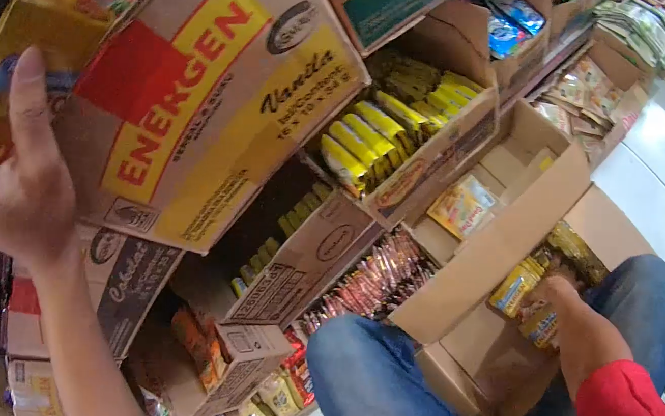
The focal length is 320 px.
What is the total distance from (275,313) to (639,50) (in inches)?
41.52

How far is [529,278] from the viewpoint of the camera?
52.6 cm

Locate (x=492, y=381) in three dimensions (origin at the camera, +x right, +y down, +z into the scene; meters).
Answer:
(0.333, 0.366, 0.530)

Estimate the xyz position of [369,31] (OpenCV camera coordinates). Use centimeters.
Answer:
(2.5, -15.6, 24.5)

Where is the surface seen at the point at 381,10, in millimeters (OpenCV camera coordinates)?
(34, -176, 236)

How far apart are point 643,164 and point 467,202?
1.819 feet

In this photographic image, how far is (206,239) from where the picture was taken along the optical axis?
0.881 ft

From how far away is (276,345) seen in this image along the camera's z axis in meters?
0.551

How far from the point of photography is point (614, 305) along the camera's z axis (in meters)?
0.288

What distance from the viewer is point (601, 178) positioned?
561 mm

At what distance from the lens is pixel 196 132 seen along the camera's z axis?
18.6 centimetres

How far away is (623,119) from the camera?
481 millimetres

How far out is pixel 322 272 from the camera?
592 millimetres

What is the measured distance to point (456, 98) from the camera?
0.493 m

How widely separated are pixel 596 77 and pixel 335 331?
36.52 inches
